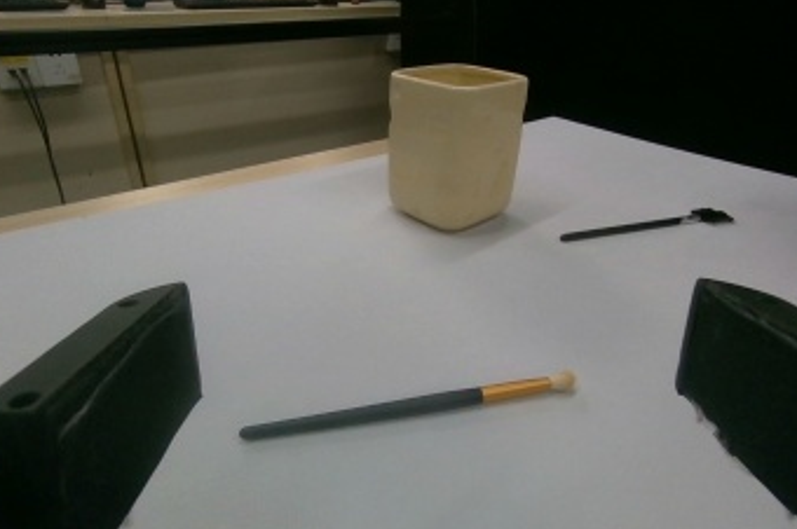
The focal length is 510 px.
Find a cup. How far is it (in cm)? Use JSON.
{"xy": [458, 101], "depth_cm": 33.7}
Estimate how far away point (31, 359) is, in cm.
25.9
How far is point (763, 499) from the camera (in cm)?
19.8
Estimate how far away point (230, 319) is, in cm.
29.4
